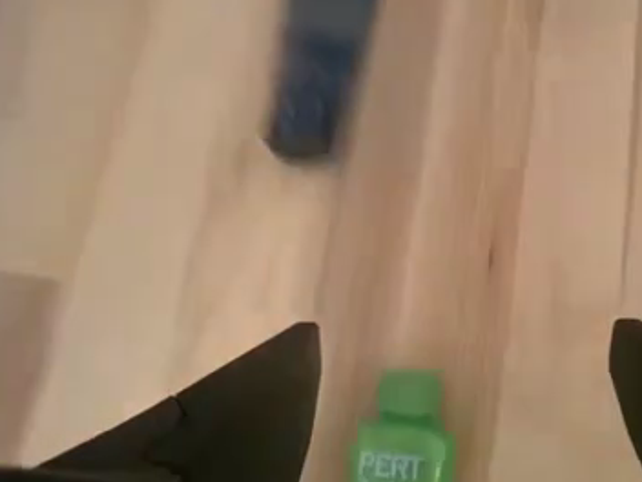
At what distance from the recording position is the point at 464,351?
227 mm

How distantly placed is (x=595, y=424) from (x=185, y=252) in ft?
0.581

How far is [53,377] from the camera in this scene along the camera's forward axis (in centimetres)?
24.8

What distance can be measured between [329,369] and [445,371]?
4.6cm

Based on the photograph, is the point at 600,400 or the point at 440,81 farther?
the point at 440,81

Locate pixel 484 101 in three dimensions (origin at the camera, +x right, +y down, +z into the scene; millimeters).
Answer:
(72, -61, 251)

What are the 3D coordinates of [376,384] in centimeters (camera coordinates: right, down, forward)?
(2.2, 5.6, 23.0)

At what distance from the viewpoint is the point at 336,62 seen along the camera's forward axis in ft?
0.833

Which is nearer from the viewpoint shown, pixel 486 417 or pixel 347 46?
pixel 486 417

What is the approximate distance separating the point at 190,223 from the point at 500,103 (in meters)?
0.142

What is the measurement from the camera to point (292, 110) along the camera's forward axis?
24.5cm

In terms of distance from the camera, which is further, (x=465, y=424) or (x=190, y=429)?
(x=465, y=424)

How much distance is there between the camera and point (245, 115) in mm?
265

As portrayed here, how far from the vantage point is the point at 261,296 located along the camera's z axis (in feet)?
0.803

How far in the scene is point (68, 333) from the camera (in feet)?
0.826

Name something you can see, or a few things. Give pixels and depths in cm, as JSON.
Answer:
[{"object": "small green bottle", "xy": [402, 475], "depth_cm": 20.0}]

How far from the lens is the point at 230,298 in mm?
246

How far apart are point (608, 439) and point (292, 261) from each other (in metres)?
0.142
